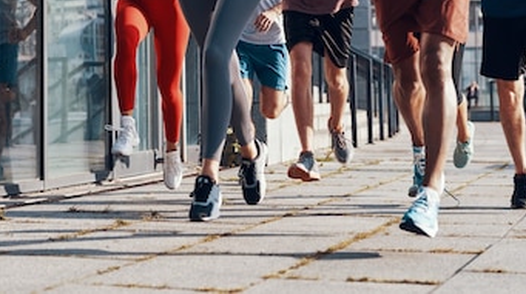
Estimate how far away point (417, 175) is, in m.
7.098
